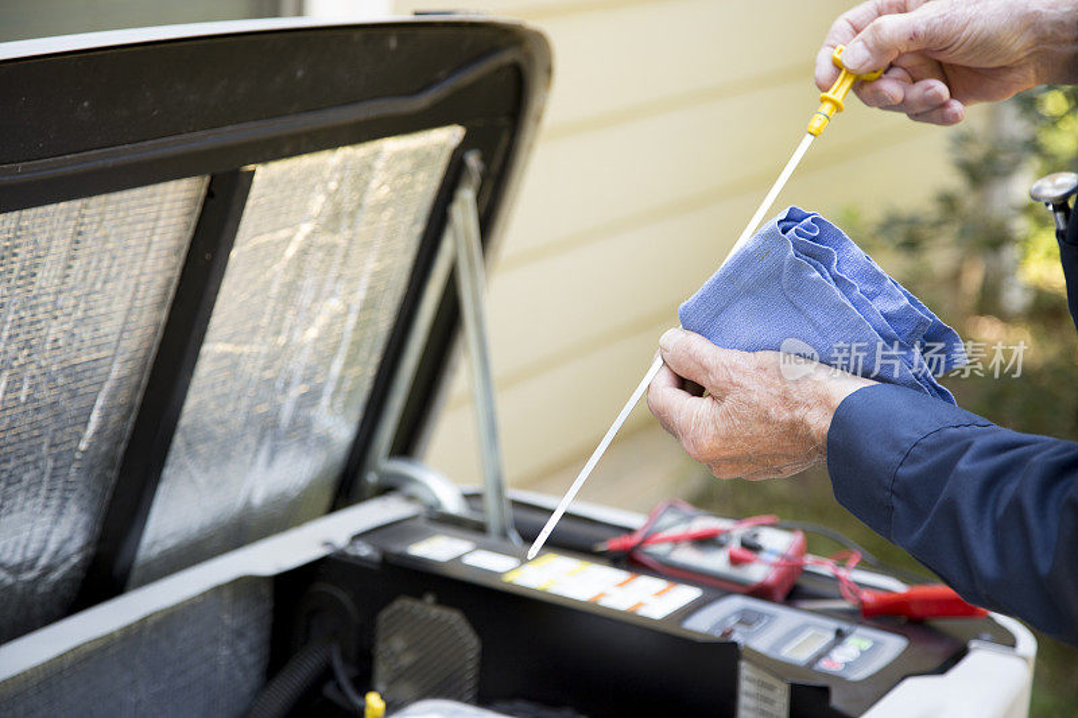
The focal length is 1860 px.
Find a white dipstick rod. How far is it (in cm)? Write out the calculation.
Location: (658, 360)
Opposite edges: (528, 558), (811, 138)
Size in pixels = √((811 − 528)² + (558 − 138)²) = 506 px
Physical size ≈ 38.4 cm
Distance = focal length × physical size / size in pixels = 1860 × 38.4 / 506 = 141.2 cm
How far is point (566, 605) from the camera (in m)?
1.689
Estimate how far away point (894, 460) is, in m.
1.305
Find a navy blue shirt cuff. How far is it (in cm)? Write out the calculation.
Location: (881, 445)
Opposite edges: (841, 503), (919, 392)
Size in pixels = √((919 − 841)² + (503 − 392)²) = 136 px
Physical size ≈ 9.6 cm
Distance = focal length × physical size / size in pixels = 1860 × 9.6 / 136 = 131.3 cm
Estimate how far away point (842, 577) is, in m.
1.804
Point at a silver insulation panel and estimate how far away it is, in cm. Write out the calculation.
Location: (294, 345)
Opposite edges: (152, 579), (391, 139)
Size in pixels = √((391 − 152)² + (579 − 139)²) = 501 px
Physical size ≈ 48.5 cm
Distance = focal length × physical size / size in pixels = 1860 × 48.5 / 501 = 180.1 cm
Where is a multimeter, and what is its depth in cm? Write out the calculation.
Location: (722, 552)
Opposite edges: (636, 534), (802, 567)
Size in pixels = √((802 − 636)² + (567 − 534)²) = 169 px
Physical size ≈ 16.7 cm
Distance = focal length × physical size / size in pixels = 1860 × 16.7 / 169 = 183.8 cm
